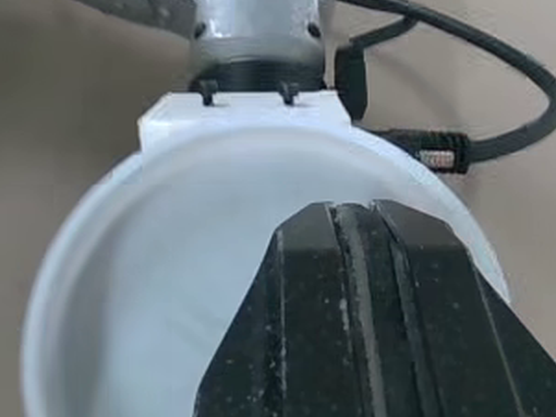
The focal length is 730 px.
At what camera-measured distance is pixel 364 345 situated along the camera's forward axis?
64mm

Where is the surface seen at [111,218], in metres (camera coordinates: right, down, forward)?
(-0.023, 0.001, 0.100)

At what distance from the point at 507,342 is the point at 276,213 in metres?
0.046

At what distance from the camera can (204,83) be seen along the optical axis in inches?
8.89

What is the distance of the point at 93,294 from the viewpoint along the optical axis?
0.099m

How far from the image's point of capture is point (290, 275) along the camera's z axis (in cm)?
7.1

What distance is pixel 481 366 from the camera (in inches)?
2.46

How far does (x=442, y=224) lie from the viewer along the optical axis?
8.3 cm

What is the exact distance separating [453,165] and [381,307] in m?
0.212

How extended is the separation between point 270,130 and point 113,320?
3.4cm

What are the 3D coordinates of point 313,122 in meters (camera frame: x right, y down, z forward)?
(0.005, -0.013, 0.106)

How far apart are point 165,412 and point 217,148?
3.7cm

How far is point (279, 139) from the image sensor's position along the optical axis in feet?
0.342

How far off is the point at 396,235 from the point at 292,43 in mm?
159

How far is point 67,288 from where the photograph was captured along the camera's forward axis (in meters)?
0.098

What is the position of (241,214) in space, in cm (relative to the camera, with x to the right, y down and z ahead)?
(-0.5, 0.1, 10.5)

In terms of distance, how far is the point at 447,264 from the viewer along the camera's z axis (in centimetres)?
7.3
